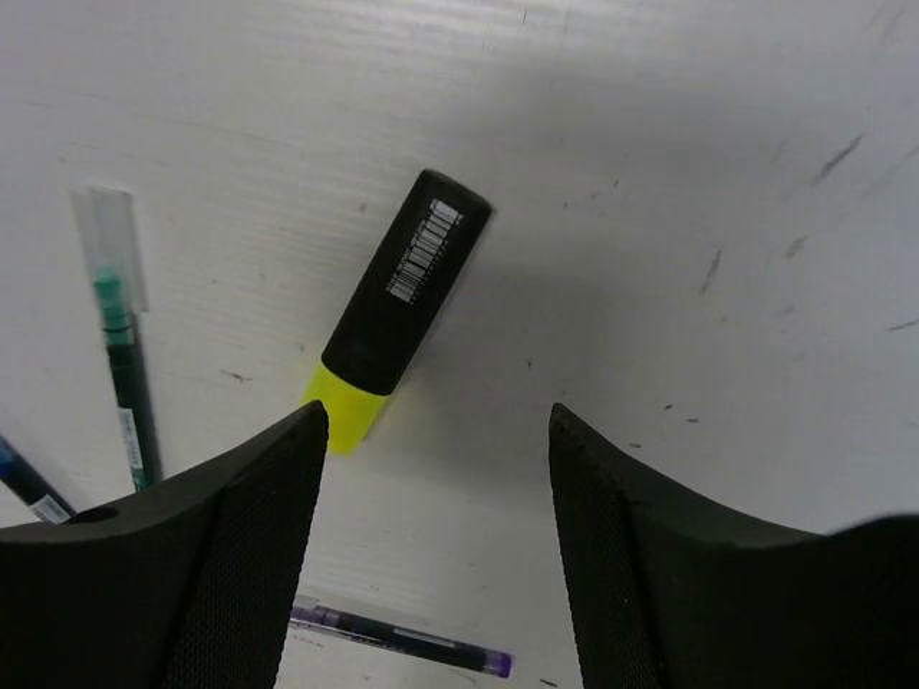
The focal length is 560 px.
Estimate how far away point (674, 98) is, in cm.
15.3
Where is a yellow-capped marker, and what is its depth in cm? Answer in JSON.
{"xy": [425, 247], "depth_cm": 16.9}
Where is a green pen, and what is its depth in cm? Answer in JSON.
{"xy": [104, 211], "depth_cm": 18.7}
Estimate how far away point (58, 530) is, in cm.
6.7
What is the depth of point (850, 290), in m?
0.172
